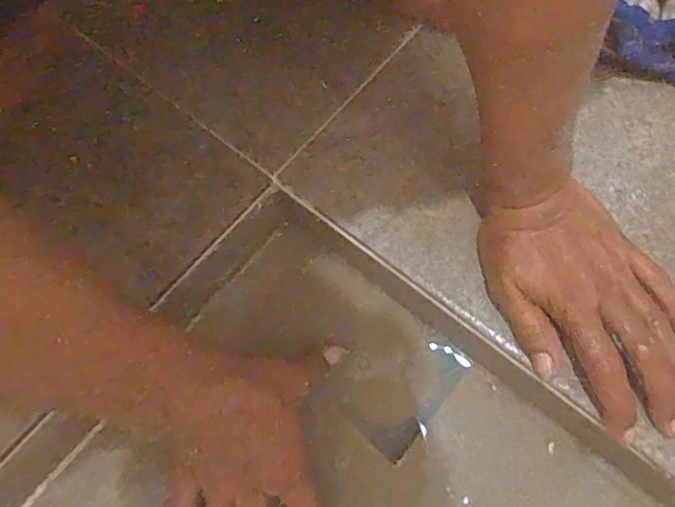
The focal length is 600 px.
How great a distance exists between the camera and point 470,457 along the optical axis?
49.8cm

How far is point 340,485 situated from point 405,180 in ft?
0.77

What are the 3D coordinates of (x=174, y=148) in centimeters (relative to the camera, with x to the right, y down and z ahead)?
(-12.7, -8.6, 48.6)

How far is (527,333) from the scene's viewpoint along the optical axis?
1.348 feet

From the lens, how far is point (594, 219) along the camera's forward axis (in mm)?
412

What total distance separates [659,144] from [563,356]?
20.2 centimetres

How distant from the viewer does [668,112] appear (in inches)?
18.40

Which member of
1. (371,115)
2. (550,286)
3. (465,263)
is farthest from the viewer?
(371,115)

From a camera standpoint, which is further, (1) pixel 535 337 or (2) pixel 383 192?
(2) pixel 383 192

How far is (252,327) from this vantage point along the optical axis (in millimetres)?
515

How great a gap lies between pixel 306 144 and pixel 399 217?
0.10m

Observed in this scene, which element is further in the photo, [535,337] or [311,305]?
[311,305]

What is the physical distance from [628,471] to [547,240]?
203 millimetres

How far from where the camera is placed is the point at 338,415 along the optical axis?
1.656 ft

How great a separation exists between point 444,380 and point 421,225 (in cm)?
13.9

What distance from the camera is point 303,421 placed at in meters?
0.49

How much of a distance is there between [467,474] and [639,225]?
0.772 ft

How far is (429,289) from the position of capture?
0.45 metres

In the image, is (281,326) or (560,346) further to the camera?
(281,326)

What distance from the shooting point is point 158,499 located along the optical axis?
0.51 m

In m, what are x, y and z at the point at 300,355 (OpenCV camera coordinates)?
(-0.026, 0.078, 0.517)

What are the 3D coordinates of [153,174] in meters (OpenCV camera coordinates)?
(-0.140, -0.065, 0.483)

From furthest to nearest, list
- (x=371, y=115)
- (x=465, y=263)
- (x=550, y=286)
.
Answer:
(x=371, y=115) > (x=465, y=263) > (x=550, y=286)
